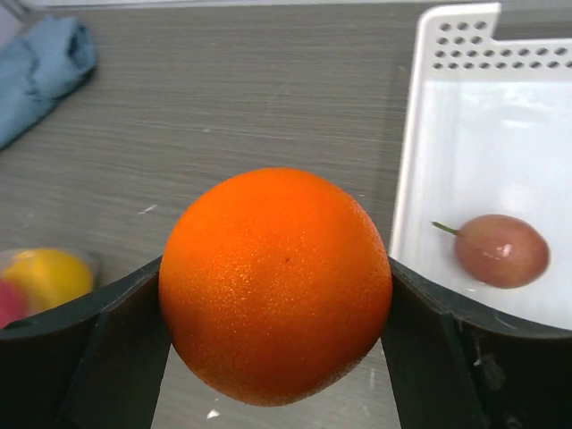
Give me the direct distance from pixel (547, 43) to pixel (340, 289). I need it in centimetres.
36.7
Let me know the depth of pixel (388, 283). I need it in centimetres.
11.1
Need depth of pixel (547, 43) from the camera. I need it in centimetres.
31.9
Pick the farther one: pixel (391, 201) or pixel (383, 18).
pixel (383, 18)
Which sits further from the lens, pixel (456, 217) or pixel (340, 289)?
pixel (456, 217)
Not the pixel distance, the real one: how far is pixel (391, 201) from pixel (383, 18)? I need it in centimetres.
24.7
